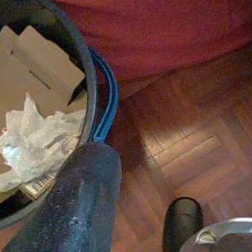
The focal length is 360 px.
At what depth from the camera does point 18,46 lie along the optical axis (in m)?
0.518

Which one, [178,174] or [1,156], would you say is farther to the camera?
[178,174]

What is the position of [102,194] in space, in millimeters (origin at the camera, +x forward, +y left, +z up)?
(75, 5, -15)

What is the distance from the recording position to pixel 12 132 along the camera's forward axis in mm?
549

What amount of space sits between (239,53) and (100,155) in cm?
63.1

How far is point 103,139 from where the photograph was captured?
388 mm

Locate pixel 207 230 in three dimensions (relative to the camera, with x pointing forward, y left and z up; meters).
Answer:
(0.359, -0.084, -0.110)

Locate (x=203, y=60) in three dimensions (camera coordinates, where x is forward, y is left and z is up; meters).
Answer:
(0.650, -0.143, 0.121)

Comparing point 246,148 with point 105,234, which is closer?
point 105,234

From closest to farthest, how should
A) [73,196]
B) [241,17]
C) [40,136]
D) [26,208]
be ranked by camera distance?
[73,196] → [26,208] → [40,136] → [241,17]

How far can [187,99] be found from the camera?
0.662m

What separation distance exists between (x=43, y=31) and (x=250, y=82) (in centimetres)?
38.1

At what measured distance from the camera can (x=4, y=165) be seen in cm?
55.1

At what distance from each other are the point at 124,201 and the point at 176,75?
0.257 metres

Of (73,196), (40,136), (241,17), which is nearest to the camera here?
(73,196)

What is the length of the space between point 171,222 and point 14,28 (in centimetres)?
38.3

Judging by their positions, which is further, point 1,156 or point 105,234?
point 1,156

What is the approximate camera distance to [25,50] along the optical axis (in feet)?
1.687

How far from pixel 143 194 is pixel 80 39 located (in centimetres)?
33.7

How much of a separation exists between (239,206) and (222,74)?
0.249 m

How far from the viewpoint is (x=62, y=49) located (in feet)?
1.623

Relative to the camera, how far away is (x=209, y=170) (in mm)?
633

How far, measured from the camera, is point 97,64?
1.613 feet
